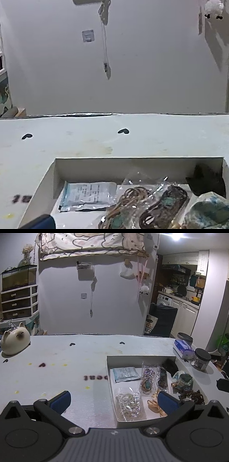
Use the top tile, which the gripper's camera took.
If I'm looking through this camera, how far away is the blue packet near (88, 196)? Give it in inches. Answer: 19.2
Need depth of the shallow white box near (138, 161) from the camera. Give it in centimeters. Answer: 51.6
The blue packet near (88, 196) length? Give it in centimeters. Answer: 10.2
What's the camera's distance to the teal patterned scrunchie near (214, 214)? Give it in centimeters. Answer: 38.7
